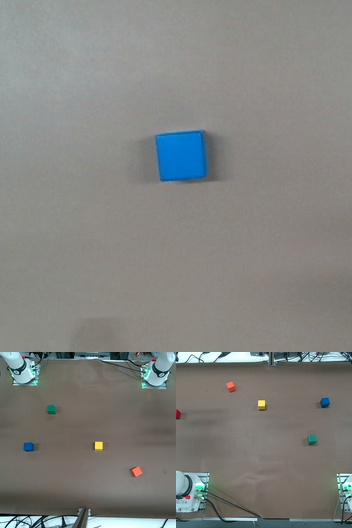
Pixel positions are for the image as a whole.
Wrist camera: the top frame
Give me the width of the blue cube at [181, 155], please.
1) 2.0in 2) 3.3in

1) 2.0in

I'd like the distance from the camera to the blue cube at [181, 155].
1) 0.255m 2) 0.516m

2) 0.516m

